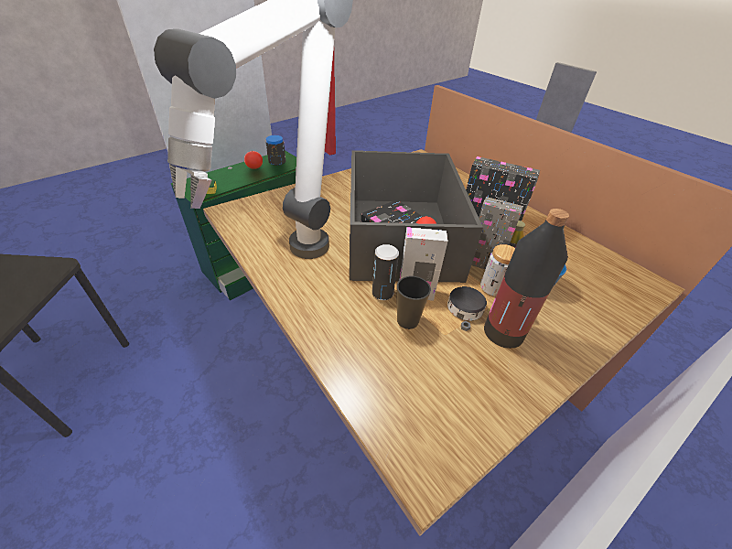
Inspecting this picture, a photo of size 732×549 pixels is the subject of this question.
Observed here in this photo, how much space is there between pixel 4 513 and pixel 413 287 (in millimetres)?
1397

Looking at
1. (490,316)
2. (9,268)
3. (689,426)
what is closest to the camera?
(689,426)

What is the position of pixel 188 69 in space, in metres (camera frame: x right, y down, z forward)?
(-0.259, -0.299, 0.522)

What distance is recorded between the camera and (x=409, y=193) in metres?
1.18

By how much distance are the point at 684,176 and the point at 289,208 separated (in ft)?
3.21

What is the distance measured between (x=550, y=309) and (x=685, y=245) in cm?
42.0

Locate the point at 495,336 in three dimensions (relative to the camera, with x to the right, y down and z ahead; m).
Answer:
(0.277, 0.132, 0.768)

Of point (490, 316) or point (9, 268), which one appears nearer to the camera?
point (490, 316)

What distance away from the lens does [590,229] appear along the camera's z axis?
1112mm

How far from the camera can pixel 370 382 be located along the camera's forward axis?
69.6 cm

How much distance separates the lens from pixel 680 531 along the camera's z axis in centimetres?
111.0

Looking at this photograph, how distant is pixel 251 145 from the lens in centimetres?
219.2

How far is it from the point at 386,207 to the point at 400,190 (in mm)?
100

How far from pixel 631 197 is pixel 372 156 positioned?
0.73 m

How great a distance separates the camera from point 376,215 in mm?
1081

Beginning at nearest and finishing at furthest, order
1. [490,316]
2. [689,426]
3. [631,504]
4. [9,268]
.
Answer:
[631,504] < [689,426] < [490,316] < [9,268]

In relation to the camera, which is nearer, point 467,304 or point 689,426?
point 689,426

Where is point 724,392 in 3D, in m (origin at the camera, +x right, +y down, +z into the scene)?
(1.482, 0.486, 1.485)

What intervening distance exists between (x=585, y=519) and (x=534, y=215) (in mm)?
898

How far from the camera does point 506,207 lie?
846 mm

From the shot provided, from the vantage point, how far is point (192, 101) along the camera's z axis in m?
0.56

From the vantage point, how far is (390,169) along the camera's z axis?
1.13 m

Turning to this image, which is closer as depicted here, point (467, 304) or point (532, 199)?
point (467, 304)
